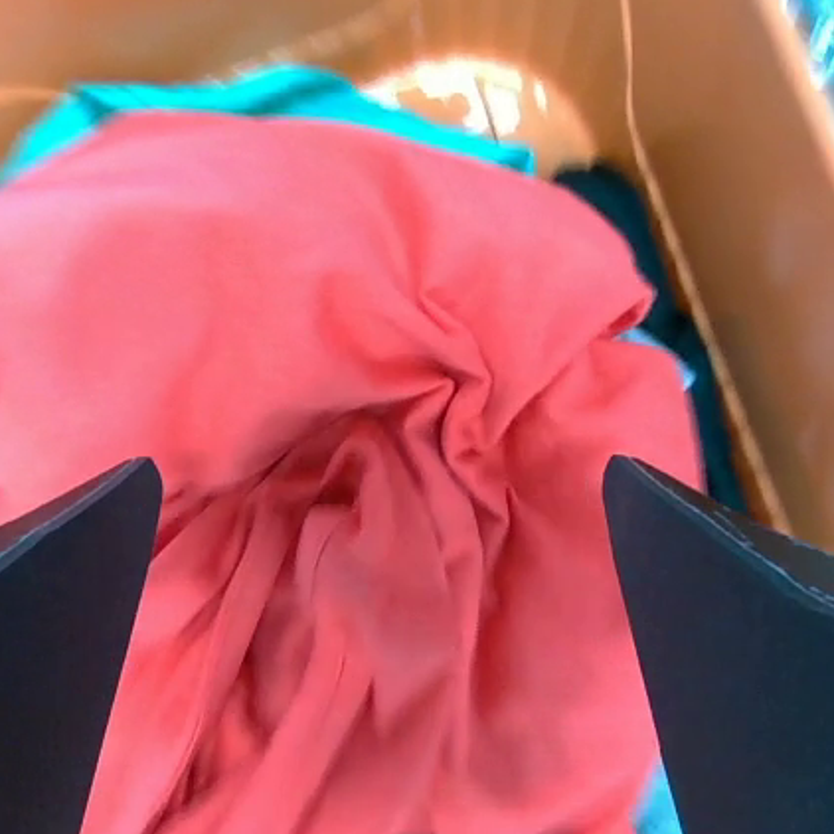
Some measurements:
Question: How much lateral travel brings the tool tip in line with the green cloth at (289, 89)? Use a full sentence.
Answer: To be in line with the green cloth at (289, 89), the fingertips should slide 3.6 cm to the left.

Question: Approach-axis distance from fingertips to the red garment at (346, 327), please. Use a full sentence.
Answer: In the pointing direction, the distance still to close between the jaws and the red garment at (346, 327) is 4.9 cm.

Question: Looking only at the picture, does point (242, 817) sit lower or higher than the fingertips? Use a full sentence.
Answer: Point (242, 817) is lower in the picture.

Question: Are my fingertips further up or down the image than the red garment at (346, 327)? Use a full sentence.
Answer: The fingertips are further down in the image.

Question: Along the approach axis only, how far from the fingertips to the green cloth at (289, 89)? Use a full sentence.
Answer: Along the gripper's pointing direction, the green cloth at (289, 89) lies ahead of the fingertips by 19.7 cm.

